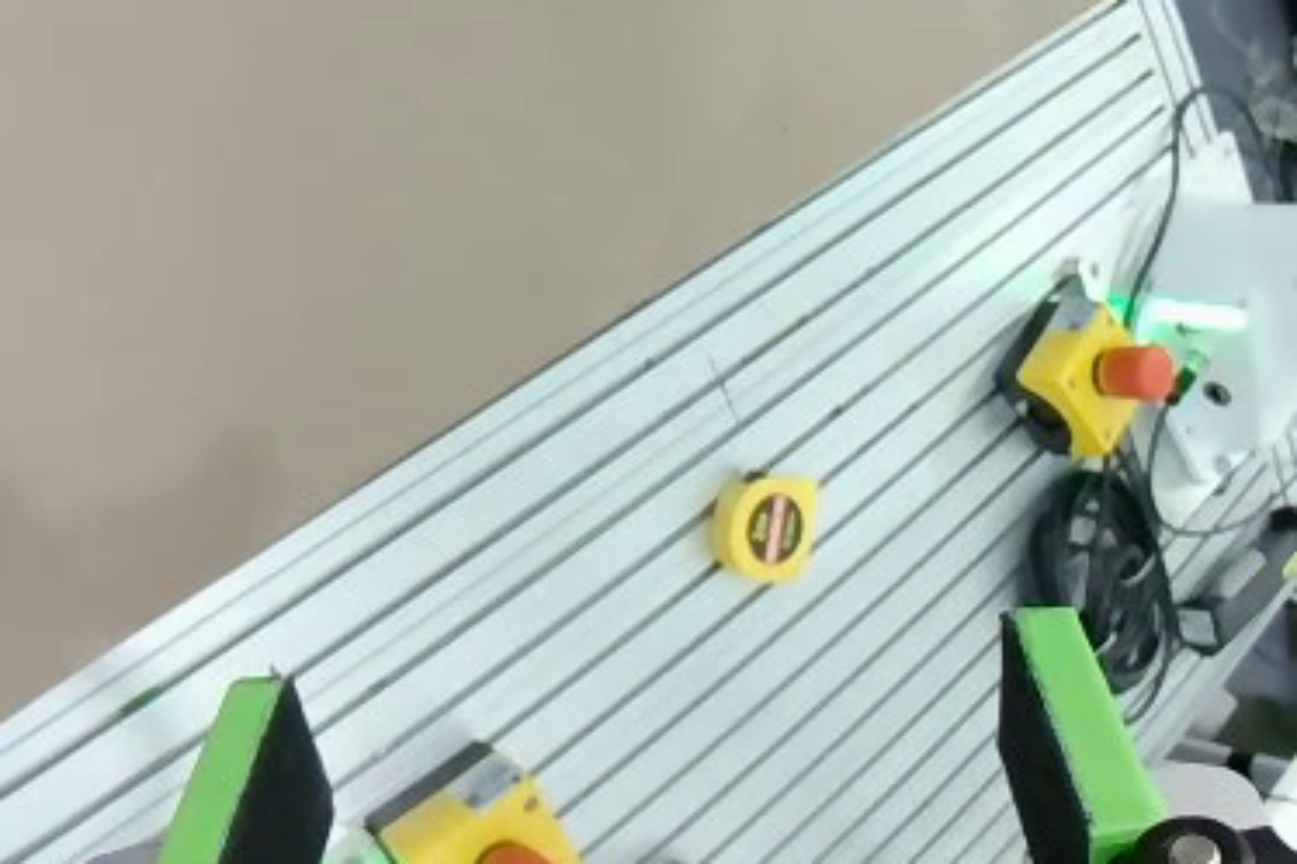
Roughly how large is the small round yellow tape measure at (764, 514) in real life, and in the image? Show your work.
Actual size ≈ 5.8 cm
Edges: (764, 477), (764, 581)
Apparent size = 581 − 477 = 104 px
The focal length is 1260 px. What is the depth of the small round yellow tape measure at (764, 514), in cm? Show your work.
Depth = focal length × actual size ÷ apparent size = 1260 × 5.8 ÷ 104 = 70.3 cm
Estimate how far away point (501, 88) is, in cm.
46.7
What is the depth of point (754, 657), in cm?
71.3
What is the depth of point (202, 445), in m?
0.407
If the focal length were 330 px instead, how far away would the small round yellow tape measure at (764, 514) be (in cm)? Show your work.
Depth = focal length × actual size ÷ apparent size = 330 × 5.8 ÷ 104 = 18.4 cm
